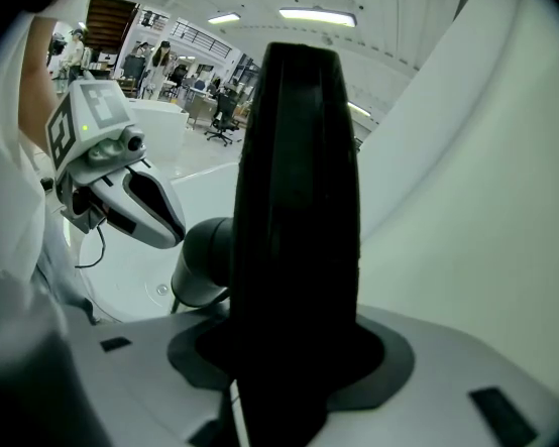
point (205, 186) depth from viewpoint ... 910 millimeters
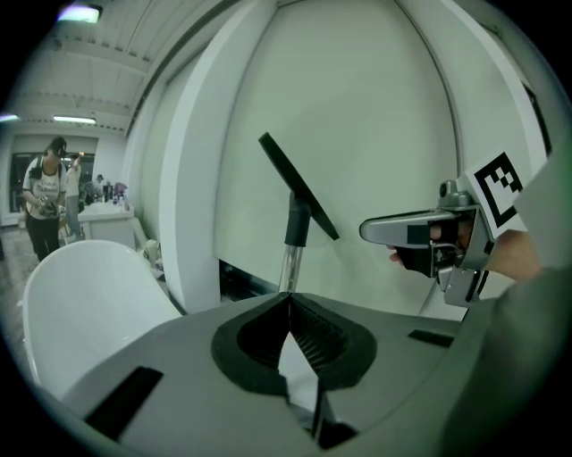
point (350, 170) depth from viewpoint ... 309 millimeters
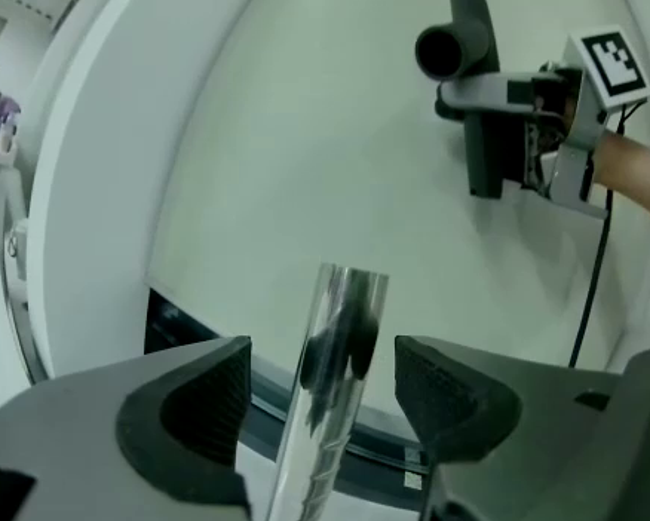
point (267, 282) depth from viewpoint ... 269 millimeters
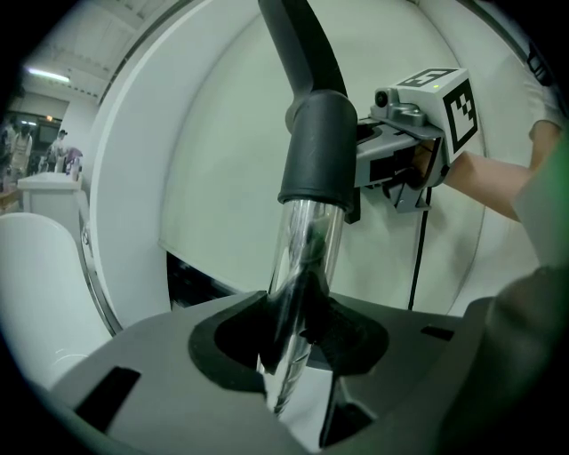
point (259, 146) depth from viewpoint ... 216 millimeters
